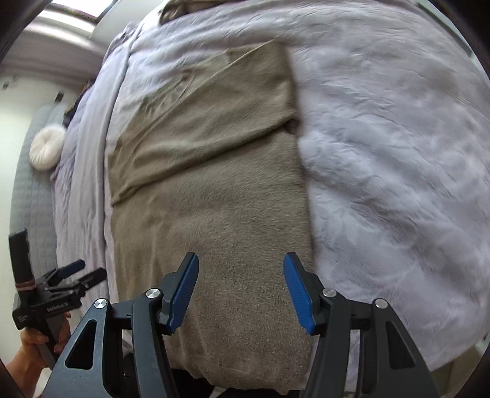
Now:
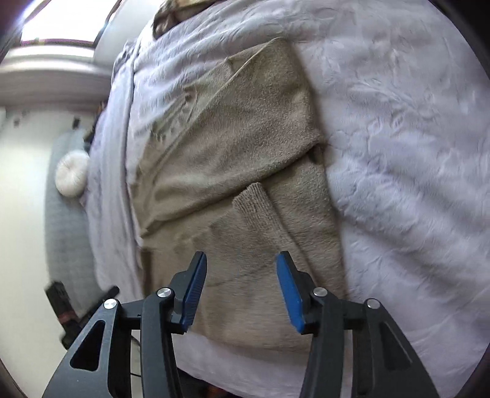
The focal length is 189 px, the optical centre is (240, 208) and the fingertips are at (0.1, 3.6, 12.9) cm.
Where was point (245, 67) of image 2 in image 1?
[242, 58]
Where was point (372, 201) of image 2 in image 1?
[334, 160]
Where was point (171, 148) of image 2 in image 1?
[159, 120]
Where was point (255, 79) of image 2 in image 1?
[248, 68]
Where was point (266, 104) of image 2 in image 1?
[255, 88]
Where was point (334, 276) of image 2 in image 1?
[302, 221]
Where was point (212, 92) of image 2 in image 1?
[209, 75]
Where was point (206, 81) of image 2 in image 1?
[205, 65]
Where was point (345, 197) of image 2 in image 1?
[311, 157]
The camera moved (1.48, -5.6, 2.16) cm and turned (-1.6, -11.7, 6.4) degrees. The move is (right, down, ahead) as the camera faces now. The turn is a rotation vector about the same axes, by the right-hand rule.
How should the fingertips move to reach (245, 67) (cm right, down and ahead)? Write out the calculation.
Same point in image 1: (242, 58)
Lens distortion: too large to triangulate
Depth by eye ≈ 19.1 cm
Right of the camera ≈ 0.5 cm
Down from the camera ≈ -18.0 cm
Offset = (right, down, depth) - fingertips = (0.5, -18.0, 19.1) - (0.1, 3.6, 12.9) = (0.4, -21.6, 6.2) cm
Between the fingers? no
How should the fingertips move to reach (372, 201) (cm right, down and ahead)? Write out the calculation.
Same point in image 1: (334, 160)
Lens distortion: too large to triangulate
Depth by eye ≈ 11.7 cm
Right of the camera ≈ 9.9 cm
Down from the camera ≈ -0.5 cm
Offset = (right, down, depth) - fingertips = (9.9, -0.5, 11.7) - (0.1, 3.6, 12.9) = (9.8, -4.1, -1.2) cm
Between the fingers? no
